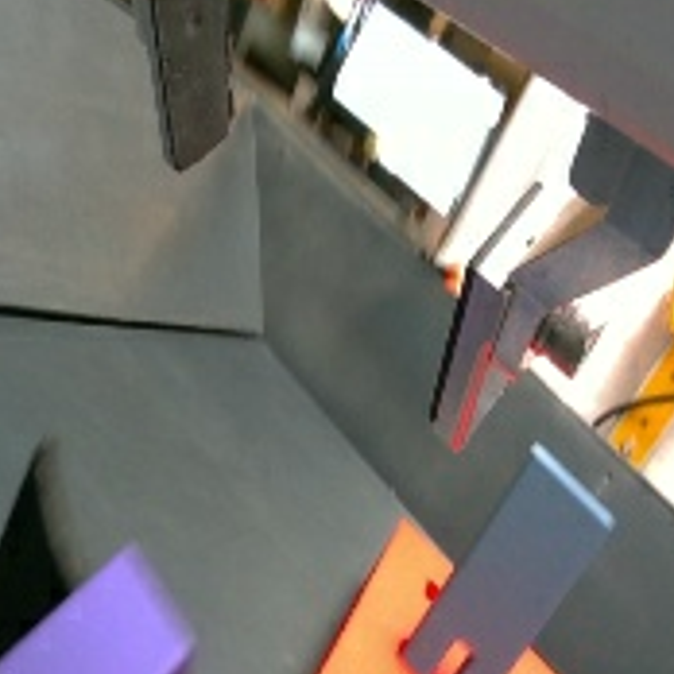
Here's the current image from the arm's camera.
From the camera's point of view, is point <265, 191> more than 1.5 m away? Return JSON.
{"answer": false}

